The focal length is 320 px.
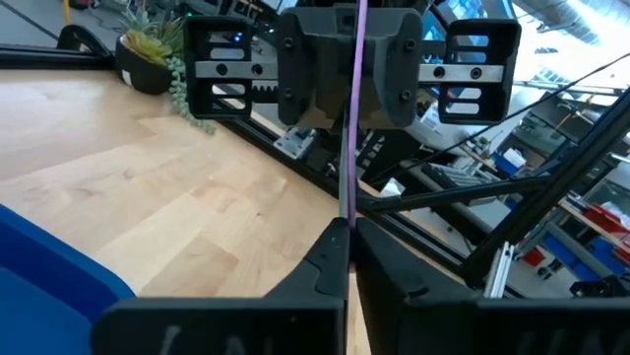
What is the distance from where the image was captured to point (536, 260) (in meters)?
4.108

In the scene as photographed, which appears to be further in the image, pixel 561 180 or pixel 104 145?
pixel 561 180

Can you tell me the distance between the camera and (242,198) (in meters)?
0.418

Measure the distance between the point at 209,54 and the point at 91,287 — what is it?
0.165 metres

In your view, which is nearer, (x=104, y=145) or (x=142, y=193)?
(x=142, y=193)

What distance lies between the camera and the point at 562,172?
0.512 metres

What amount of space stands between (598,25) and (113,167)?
16.784 ft

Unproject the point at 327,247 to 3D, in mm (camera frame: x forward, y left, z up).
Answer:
(81, -2, -17)

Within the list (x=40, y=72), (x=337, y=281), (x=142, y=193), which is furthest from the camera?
(x=40, y=72)

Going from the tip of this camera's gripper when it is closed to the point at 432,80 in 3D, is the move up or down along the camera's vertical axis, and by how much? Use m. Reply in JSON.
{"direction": "up", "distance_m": 0.074}

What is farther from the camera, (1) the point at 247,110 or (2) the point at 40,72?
(2) the point at 40,72

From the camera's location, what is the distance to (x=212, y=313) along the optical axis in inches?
1.38

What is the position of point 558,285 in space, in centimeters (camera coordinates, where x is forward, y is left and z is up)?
(396.6, -303.3, -132.0)

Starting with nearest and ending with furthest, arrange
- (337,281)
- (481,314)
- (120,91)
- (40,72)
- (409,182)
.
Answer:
1. (481,314)
2. (337,281)
3. (40,72)
4. (120,91)
5. (409,182)

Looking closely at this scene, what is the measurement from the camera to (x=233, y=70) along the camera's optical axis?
179 millimetres

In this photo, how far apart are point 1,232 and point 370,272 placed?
0.808ft

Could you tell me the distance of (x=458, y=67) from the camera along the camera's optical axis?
0.576ft

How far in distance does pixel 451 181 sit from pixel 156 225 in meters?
0.726

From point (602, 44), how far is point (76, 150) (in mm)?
5180

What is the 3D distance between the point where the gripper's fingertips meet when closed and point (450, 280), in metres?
0.048

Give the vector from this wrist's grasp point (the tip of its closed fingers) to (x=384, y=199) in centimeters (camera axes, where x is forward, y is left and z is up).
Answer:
(48.5, -11.4, -1.7)

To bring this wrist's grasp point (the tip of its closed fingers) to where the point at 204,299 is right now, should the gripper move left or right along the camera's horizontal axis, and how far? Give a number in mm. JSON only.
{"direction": "left", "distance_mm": 23}

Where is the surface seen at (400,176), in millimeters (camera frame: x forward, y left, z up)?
(894, -231, 13)

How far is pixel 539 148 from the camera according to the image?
474.8cm

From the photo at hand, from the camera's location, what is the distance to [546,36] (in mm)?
3886

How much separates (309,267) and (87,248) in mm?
249

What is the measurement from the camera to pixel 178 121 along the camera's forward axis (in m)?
0.495
